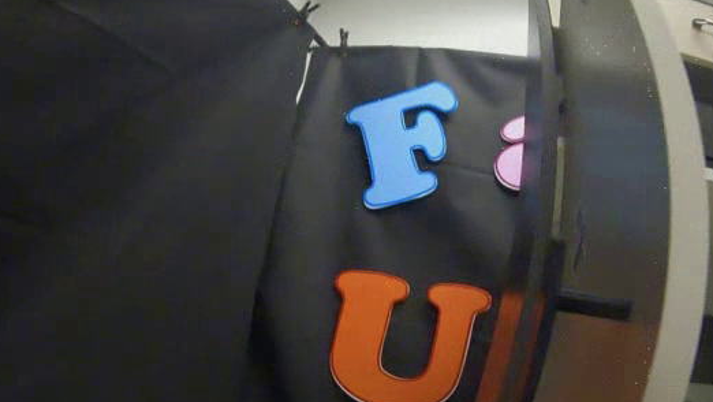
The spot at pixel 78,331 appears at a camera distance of 0.518 m.
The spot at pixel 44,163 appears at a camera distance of 0.495 m.
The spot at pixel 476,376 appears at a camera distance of 0.716 m.
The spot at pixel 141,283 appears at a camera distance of 0.625 m.
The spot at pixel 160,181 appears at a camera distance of 0.675 m.
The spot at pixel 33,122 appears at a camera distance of 0.478 m.
